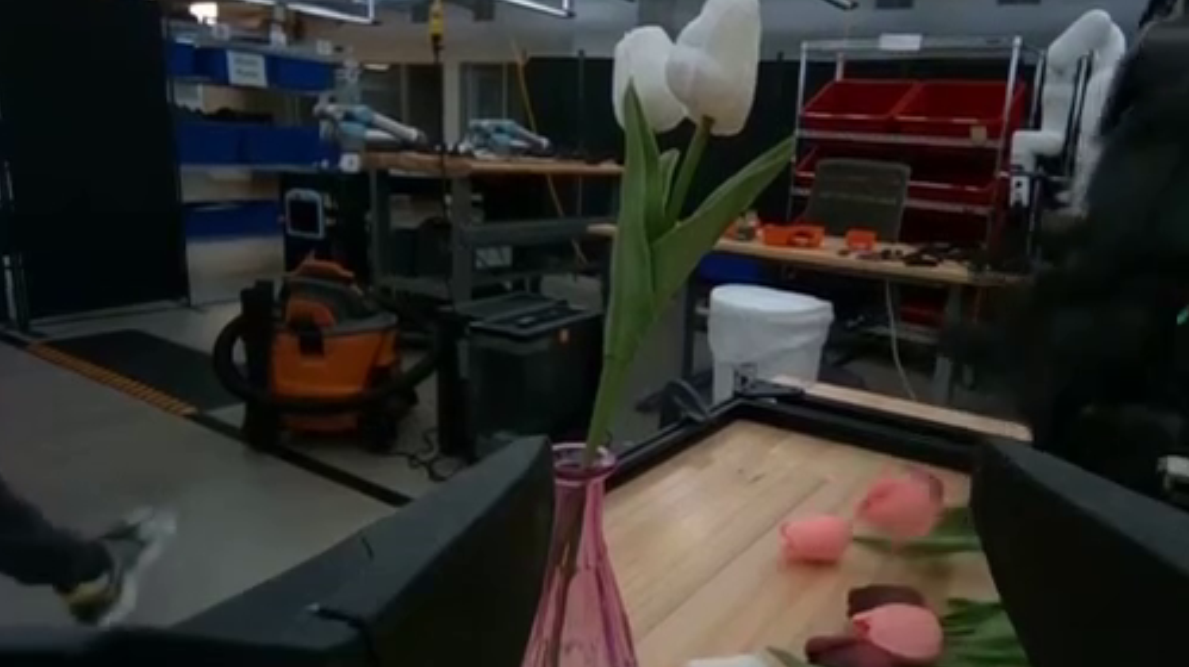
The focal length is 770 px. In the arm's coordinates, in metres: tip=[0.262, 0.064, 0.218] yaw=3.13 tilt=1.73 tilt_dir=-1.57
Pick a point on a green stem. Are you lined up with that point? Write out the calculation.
Green stem: pixel (704, 125)
Where the gripper would land if lowered straight down: below the picture
Error right in the picture ≈ -0.018 m
Error up in the picture ≈ 0.160 m
Picture right, in the arm's axes = (cos(yaw), sin(yaw)) = (cos(3.13), sin(3.13)) = (-1.000, 0.012)
Picture up, in the arm's axes = (-sin(yaw), cos(yaw)) = (-0.012, -1.000)
Move = error right × picture right + error up × picture up = -0.018 × (-1.000, 0.012) + 0.160 × (-0.012, -1.000) = (0.016, -0.160) m
New position = tip + move = (0.262, 0.064) + (0.016, -0.160) = (0.278, -0.096) m
Distance to move = √(0.016² + (-0.160)²) = 0.161 m
Lined up (within 0.02 m)? 0.161 ≥ 0.02, so no
